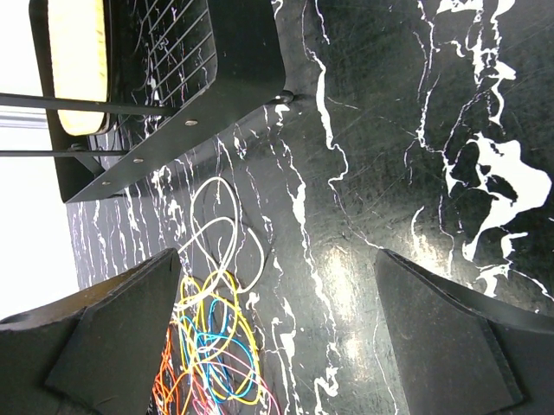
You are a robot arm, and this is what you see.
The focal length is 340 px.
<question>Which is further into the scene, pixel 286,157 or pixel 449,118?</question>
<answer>pixel 286,157</answer>
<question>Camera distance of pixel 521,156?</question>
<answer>approximately 0.141 m</answer>
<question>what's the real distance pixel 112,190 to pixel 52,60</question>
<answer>approximately 0.214 m</answer>
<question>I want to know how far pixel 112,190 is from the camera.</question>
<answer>approximately 0.416 m</answer>
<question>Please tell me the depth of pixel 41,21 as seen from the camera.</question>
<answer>approximately 0.464 m</answer>
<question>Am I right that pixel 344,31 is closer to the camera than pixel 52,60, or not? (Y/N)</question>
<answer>Y</answer>
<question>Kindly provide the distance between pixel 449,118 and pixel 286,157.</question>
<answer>approximately 0.112 m</answer>
